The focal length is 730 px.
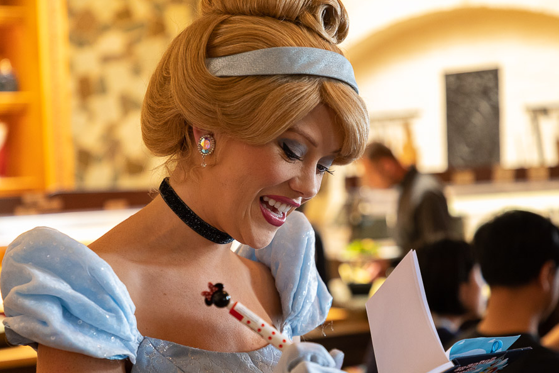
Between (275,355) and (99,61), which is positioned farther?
(99,61)

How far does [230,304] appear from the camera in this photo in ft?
2.89

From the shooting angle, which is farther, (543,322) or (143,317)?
(543,322)

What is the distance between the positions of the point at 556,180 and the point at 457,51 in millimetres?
1695

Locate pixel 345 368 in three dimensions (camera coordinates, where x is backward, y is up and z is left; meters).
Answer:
(-3.14, -0.78, -0.28)

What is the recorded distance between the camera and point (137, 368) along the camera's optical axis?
1018 millimetres

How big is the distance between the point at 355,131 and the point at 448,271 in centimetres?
142

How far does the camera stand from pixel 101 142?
523 centimetres

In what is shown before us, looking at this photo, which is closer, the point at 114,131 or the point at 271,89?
the point at 271,89

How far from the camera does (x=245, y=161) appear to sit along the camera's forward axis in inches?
39.4

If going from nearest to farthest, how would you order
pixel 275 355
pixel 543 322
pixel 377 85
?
1. pixel 275 355
2. pixel 543 322
3. pixel 377 85

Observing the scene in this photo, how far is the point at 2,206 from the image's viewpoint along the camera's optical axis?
2935mm

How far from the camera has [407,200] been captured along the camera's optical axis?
420cm

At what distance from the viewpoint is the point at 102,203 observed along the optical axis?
3.14m

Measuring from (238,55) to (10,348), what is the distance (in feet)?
7.09

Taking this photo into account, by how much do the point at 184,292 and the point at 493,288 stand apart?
1.09 m

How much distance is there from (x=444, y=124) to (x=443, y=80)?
33 centimetres

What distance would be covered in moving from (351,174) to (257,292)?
4775 mm

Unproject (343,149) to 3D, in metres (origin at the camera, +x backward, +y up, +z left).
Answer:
(-1.03, 0.05, -0.09)

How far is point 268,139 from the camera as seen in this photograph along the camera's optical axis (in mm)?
972

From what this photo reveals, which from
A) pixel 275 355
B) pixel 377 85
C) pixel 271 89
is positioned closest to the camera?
pixel 271 89

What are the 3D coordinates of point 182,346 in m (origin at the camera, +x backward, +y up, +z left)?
(-1.06, -0.23, 0.14)

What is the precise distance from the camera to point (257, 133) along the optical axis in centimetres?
97
